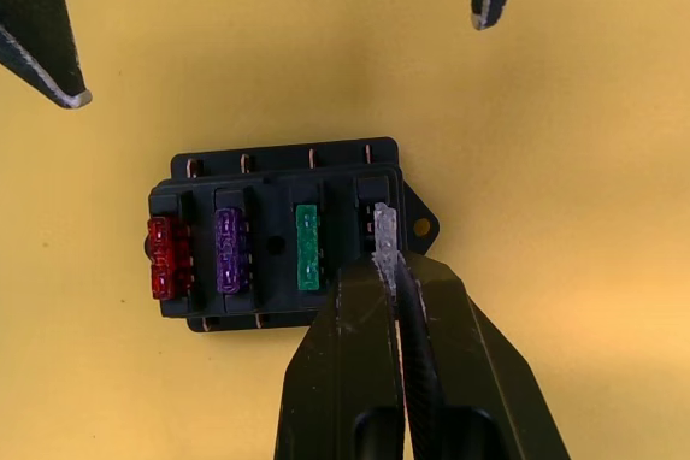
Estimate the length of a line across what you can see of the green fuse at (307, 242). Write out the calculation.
Actual size ≈ 2.0 cm
Opposite edges: (306, 205), (309, 290)
Size in the image = sqrt((309 - 306)^2 + (290 - 205)^2) = 85 px
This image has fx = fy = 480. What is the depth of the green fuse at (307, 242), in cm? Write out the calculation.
Distance = focal length * actual size / size in the image = 480 * 2.0 / 85 = 11.3 cm
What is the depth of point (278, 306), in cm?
11.9
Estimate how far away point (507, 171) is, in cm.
13.1
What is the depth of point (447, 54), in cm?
13.1
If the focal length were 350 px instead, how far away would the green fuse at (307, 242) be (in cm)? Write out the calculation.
Distance = focal length * actual size / size in the image = 350 * 2.0 / 85 = 8.2 cm
